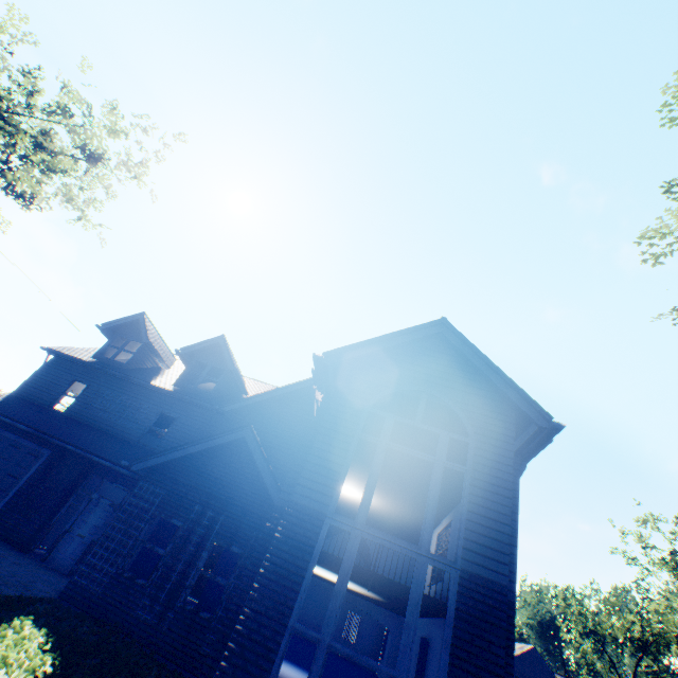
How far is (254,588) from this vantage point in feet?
19.3

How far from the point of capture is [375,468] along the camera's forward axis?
23.3 feet

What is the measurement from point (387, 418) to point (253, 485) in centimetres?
531

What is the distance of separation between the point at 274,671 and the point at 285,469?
26.5ft

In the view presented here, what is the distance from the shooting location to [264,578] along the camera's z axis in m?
5.96

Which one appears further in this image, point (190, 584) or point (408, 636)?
point (190, 584)

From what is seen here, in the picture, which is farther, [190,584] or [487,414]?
[190,584]

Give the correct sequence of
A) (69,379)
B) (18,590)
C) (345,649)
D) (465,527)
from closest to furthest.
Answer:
(345,649)
(465,527)
(18,590)
(69,379)

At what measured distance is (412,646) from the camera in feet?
17.6

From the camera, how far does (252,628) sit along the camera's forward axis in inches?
218

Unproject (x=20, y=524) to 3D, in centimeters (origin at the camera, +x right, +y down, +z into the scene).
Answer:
(-1146, 669, 1220)

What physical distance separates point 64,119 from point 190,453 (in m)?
18.0

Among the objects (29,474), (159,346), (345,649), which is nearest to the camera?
(345,649)

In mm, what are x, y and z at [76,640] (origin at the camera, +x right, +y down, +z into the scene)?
(-5269, 6057, 6812)

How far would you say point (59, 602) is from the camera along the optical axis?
890 cm

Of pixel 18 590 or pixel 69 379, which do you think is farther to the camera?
pixel 69 379

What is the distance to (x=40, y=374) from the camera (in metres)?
16.4

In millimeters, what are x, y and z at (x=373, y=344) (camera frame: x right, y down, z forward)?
(869, 147, 8555)

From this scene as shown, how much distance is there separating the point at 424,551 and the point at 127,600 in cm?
800

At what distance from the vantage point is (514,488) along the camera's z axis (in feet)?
25.9

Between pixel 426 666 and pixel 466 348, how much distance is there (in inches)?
424

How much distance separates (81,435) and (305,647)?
18011 millimetres

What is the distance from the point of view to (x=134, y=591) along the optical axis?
29.0ft
